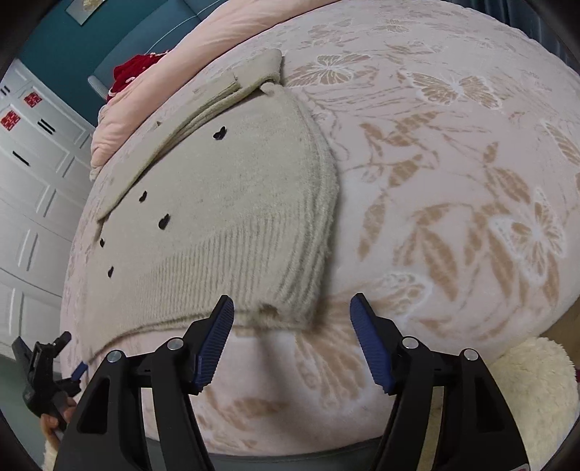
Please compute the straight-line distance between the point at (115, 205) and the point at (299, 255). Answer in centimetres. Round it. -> 44 cm
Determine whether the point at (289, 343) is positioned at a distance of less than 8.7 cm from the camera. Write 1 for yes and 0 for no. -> 0
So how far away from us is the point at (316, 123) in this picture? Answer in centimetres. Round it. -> 19 cm
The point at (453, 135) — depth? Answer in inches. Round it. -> 5 in
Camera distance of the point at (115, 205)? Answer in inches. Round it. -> 14 in
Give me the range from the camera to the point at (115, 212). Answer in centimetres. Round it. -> 34 cm
